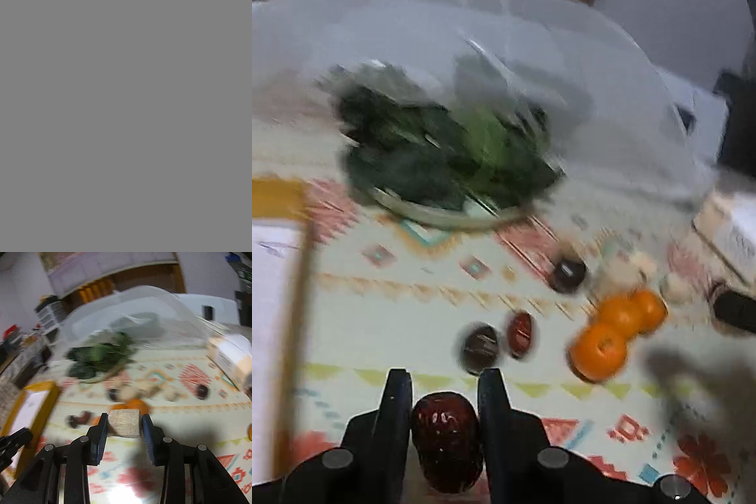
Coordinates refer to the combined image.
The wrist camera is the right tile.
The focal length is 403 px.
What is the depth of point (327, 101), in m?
0.432
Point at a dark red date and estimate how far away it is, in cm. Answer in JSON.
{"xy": [446, 444], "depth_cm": 10.0}
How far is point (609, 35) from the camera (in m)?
0.430
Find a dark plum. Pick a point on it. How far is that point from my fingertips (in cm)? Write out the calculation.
Where the fingertips would meet: at (444, 381), depth ≈ 13.1 cm
Dark plum: at (481, 347), depth ≈ 21.9 cm
Ahead = object depth − fingertip depth = 21.9 − 13.1 = 8.8 cm
Right of the fingertips ≈ 2.0 cm
Down from the fingertips ≈ 0.5 cm
Straight-line distance = √(ahead² + right² + down²) = √(8.8² + 2.0² + 0.5²) = 9.0 cm
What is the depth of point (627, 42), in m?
0.425
